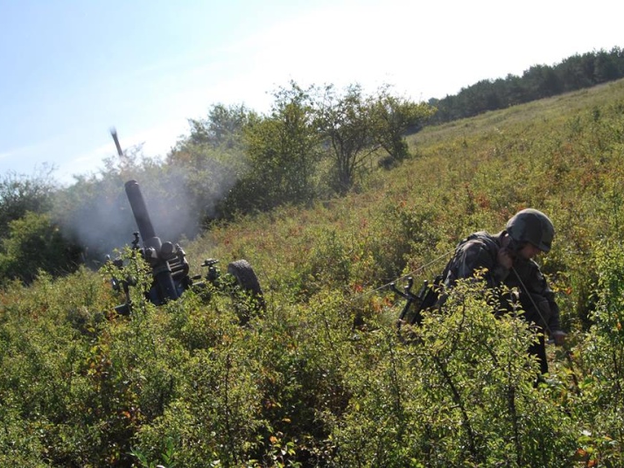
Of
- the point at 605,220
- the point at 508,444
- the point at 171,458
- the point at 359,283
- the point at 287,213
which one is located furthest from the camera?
the point at 287,213

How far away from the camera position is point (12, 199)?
26713 mm

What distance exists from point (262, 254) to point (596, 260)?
8.46 metres

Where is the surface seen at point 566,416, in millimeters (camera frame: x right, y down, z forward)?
(1108, 796, 2228)

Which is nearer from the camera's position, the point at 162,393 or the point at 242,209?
the point at 162,393

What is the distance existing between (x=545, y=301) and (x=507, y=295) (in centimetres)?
36

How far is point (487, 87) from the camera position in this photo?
66647 millimetres

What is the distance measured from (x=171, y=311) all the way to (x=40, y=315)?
6030 millimetres

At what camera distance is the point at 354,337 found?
167 inches

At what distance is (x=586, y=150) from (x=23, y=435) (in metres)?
11.8

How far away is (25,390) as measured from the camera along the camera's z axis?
4.43 meters

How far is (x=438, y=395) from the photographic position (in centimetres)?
244

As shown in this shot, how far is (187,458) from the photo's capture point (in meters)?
2.64

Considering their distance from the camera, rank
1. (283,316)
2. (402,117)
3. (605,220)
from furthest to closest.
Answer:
(402,117)
(605,220)
(283,316)

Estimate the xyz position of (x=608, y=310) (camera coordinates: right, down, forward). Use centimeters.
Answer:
(137, 36, 237)

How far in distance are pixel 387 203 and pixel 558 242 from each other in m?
4.58

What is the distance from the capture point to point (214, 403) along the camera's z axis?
3.01 m

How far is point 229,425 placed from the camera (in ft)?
9.66

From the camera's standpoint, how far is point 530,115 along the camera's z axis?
33.4 m

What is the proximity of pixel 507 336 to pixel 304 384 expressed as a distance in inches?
84.6

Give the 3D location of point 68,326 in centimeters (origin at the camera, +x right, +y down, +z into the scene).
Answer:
(-304, 116, 622)

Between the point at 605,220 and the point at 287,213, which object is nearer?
the point at 605,220
